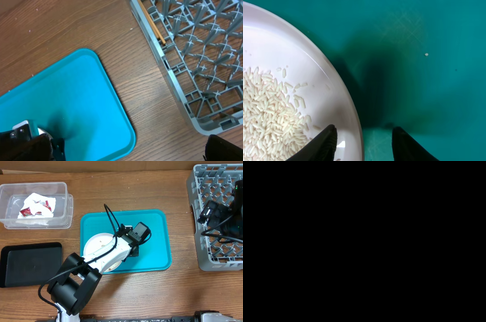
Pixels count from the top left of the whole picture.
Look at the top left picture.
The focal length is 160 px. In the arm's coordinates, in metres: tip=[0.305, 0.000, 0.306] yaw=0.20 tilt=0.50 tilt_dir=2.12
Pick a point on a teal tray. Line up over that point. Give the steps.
Teal tray: pixel (69, 104)
Where the gripper would land: (152, 102)
Offset right in the image ≈ -0.227 m
Offset up in the image ≈ -0.009 m
Image right, in the arm's axes = (cos(yaw), sin(yaw)) = (cos(0.20), sin(0.20)) = (0.980, 0.199)
Image up, in the arm's axes = (-sin(yaw), cos(yaw)) = (-0.199, 0.980)
Move = offset right * image right + offset up * image up = -0.227 * (0.980, 0.199) + (-0.009) * (-0.199, 0.980) = (-0.221, -0.054) m
New position = tip + move = (0.305, 0.000) + (-0.221, -0.054) = (0.084, -0.054) m
Length of the move = sqrt((-0.221)^2 + (-0.054)^2) = 0.228 m
Lined up already (within 0.02 m)? 0.228 >= 0.02, so no
